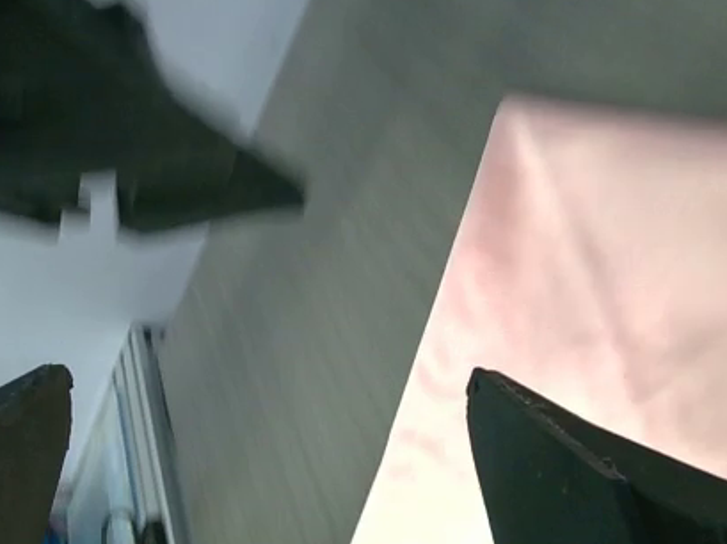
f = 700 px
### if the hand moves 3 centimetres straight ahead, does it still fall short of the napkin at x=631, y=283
Yes.

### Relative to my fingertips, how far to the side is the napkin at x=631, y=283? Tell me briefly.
Roughly 11.5 centimetres to the right.

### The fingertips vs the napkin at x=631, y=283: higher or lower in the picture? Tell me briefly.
In the picture, the fingertips appear lower than the napkin at x=631, y=283.

